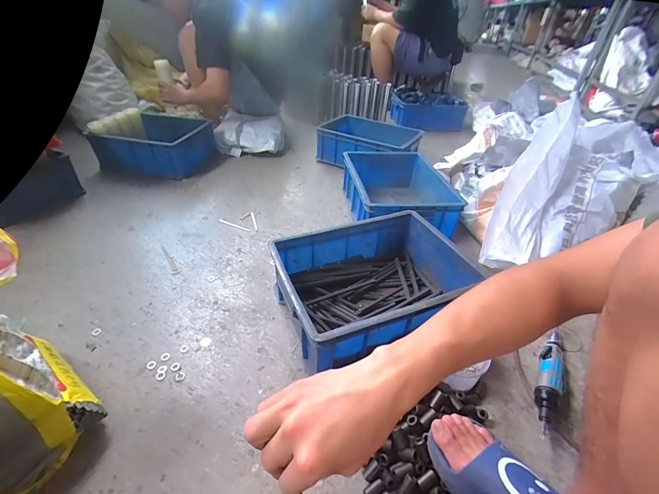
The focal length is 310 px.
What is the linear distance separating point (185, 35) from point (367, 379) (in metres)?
1.591

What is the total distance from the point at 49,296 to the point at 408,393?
0.883 metres

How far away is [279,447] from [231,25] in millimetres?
1499

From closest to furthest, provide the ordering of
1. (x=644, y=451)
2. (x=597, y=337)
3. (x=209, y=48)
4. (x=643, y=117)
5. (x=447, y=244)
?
(x=644, y=451) < (x=597, y=337) < (x=447, y=244) < (x=209, y=48) < (x=643, y=117)

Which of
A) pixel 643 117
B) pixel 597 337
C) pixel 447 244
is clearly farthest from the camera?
pixel 643 117

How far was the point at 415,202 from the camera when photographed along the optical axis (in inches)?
46.23

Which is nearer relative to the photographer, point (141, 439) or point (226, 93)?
point (141, 439)

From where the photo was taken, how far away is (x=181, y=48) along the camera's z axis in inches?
52.65

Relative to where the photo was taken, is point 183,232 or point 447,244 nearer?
point 447,244

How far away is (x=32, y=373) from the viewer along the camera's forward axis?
1.508 ft

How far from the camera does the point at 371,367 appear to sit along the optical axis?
0.280 meters

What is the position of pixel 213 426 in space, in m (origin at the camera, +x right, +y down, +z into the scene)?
(-0.197, 0.305, 0.533)

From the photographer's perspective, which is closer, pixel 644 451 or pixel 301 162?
pixel 644 451

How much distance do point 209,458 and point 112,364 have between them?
283 millimetres

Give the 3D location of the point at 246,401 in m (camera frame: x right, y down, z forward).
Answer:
(-0.150, 0.280, 0.568)

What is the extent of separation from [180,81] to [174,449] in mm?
1687

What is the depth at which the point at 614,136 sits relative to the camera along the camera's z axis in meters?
1.059

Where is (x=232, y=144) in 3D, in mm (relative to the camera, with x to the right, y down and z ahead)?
(-439, -468, 1423)

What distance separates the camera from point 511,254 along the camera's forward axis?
33.10 inches

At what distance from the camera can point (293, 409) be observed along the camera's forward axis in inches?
9.97

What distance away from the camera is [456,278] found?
28.74 inches

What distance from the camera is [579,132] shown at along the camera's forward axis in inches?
40.02

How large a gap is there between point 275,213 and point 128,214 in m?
0.486
